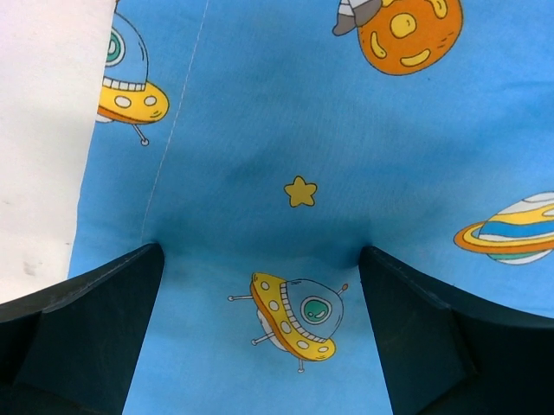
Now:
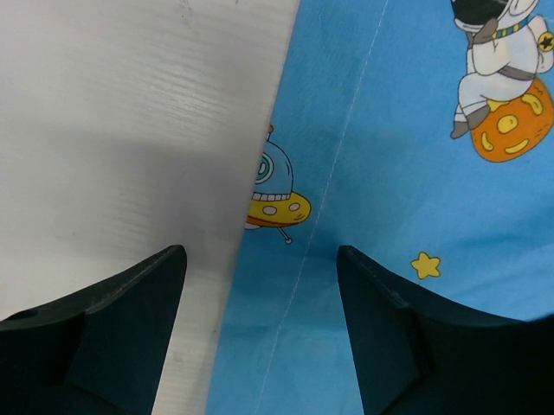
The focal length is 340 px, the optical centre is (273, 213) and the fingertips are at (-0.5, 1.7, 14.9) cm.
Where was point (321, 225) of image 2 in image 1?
[180, 127]
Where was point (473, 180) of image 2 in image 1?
[360, 94]
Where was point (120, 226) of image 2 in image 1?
out of view
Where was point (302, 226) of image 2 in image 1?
[159, 126]
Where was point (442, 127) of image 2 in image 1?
[323, 19]
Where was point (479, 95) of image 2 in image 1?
out of view
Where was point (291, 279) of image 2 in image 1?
[147, 189]
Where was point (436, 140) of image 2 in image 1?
[316, 35]
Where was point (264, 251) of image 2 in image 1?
[117, 152]
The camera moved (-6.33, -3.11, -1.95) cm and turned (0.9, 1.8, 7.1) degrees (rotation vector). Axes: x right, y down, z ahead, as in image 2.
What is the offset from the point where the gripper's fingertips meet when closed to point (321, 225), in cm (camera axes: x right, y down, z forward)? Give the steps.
Match in image 1: (180, 127)
Lens distortion: small
With the camera's turn undone = (180, 127) rotated by (-0.9, -1.8, -7.1) degrees = (159, 145)
Disparity in x = 159 − 321 = -162 px
Pixels from centre = 159 − 273 = -114 px
Depth = (focal length × move right − pixels from centre × move ahead) / disparity = (340 × (-6.33) − (-114) × (-1.95)) / (-162) = (-2152.2 − 222.3) / (-162) = -2374.5 / (-162) = 14.7 cm
Right of the camera = (x − centre x) × depth / focal length = (321 − 273) × 14.7 / 340 = 2.1 cm
Down from the camera = (y − centre y) × depth / focal length = (225 − 213) × 14.7 / 340 = 0.5 cm
Offset = (right, down, depth) − fingertips = (2.1, 0.5, 14.7) − (-0.5, 1.7, 14.9) = (2.6, -1.2, -0.2) cm
Between the fingers? maybe
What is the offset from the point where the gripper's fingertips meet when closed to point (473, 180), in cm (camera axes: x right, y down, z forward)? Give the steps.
Match in image 1: (360, 94)
Lens distortion: small
With the camera's turn undone = (360, 94) rotated by (-0.9, -1.8, -7.1) degrees = (333, 92)
Disparity in x = 333 − 473 = -140 px
Pixels from centre = 333 − 273 = 60 px
Depth = (focal length × move right − pixels from centre × move ahead) / disparity = (340 × (-6.33) − 60 × (-1.95)) / (-140) = (-2152.2 − (-117)) / (-140) = -2035.2 / (-140) = 14.5 cm
Right of the camera = (x − centre x) × depth / focal length = (473 − 273) × 14.5 / 340 = 8.5 cm
Down from the camera = (y − centre y) × depth / focal length = (180 − 213) × 14.5 / 340 = -1.4 cm
Offset = (right, down, depth) − fingertips = (8.5, -1.4, 14.5) − (-0.5, 1.7, 14.9) = (9.0, -3.1, -0.4) cm
Between the fingers? no
